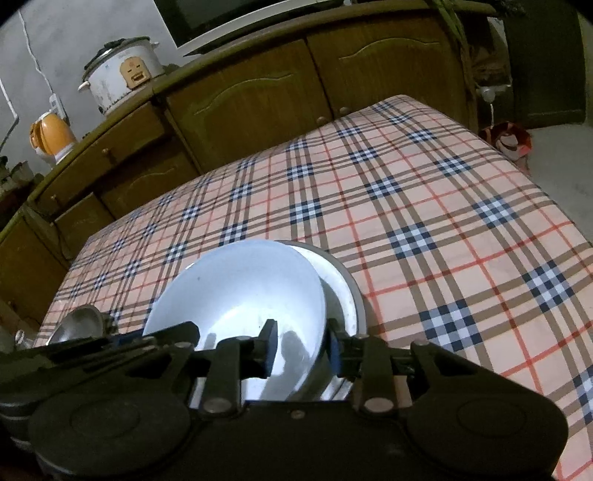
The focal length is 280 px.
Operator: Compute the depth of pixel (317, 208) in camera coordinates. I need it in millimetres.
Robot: 336 millimetres.
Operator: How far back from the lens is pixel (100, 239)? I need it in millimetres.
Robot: 560 millimetres.
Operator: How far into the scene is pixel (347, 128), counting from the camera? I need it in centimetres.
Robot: 47 centimetres.
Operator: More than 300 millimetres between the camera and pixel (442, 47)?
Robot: Yes.
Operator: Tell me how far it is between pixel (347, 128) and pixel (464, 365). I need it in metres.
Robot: 0.49 metres.
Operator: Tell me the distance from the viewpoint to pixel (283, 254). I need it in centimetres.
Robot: 16 centimetres.
